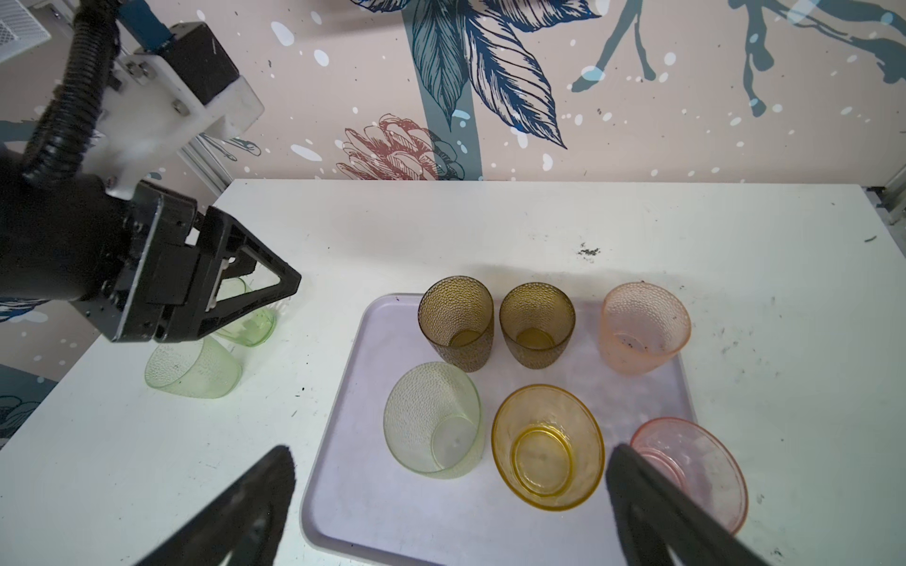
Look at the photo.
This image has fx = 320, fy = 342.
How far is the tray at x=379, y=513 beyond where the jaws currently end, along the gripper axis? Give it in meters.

Approx. 0.123 metres.

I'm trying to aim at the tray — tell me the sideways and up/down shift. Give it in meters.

0.070 metres to the left, 0.253 metres down.

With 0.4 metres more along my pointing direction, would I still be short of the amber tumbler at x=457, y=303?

No.

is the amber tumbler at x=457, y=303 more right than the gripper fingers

Yes.

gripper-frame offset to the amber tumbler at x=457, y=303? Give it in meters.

0.011 metres to the right, 0.102 metres down, 0.253 metres forward.

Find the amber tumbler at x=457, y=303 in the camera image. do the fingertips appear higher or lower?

Lower.

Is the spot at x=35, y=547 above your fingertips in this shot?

No.

